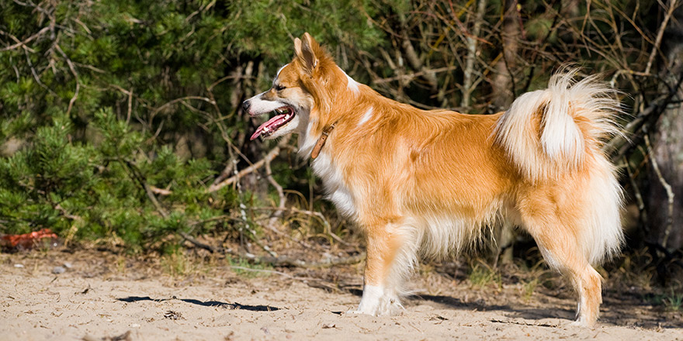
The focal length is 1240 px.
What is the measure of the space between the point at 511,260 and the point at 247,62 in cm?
429

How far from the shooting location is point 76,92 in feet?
43.6

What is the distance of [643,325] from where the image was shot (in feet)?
35.0

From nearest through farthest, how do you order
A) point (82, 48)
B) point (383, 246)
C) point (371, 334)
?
1. point (371, 334)
2. point (383, 246)
3. point (82, 48)

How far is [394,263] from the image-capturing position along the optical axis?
357 inches

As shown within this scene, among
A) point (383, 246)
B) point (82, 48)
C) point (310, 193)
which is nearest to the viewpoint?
point (383, 246)

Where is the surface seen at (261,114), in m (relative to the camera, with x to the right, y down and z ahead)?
(-0.65, -0.45, 10.03)

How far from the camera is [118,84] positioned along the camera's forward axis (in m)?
14.1

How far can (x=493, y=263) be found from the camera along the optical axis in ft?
48.8

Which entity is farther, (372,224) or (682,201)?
(682,201)

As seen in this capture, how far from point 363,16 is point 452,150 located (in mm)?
5286

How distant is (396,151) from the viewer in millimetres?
9195

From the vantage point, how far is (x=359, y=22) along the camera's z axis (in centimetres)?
1405

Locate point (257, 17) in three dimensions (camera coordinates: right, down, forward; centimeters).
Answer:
(-86, -157, 1268)

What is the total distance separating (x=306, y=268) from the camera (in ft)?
45.2

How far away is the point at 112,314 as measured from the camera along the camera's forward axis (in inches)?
327

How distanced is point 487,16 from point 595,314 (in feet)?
21.8

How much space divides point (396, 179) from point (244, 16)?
173 inches

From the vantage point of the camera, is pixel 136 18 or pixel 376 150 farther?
pixel 136 18

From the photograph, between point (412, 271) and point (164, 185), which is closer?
point (412, 271)

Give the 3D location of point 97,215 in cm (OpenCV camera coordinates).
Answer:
(-254, 47, 1293)

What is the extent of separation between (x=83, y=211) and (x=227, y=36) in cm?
243

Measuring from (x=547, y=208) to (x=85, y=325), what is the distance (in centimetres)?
313
